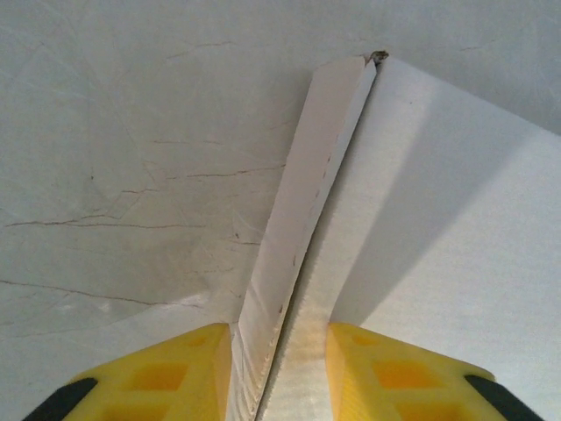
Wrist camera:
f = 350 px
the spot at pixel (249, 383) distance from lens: 10.0cm.
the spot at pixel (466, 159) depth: 9.0cm.
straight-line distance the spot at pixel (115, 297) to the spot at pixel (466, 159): 10.5cm.
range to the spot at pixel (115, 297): 10.0cm.
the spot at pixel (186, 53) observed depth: 8.7cm.
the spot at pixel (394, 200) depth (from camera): 8.7cm.
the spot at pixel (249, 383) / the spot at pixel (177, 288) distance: 3.5cm.
